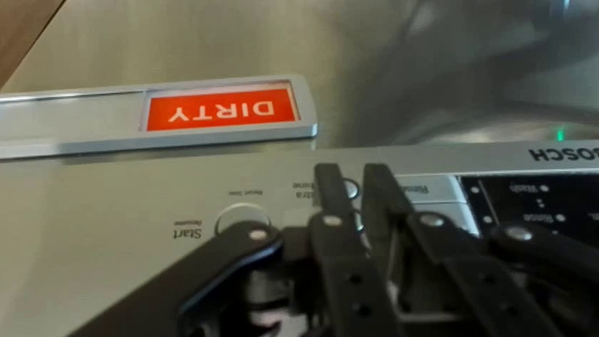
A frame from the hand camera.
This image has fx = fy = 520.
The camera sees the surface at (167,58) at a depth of 34.1 centimeters.
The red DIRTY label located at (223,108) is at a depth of 27.1 centimeters.
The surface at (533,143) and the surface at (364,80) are 11.5 centimeters apart.
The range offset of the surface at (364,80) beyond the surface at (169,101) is 5.3 centimeters.
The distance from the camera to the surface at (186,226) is 20.1 centimeters.
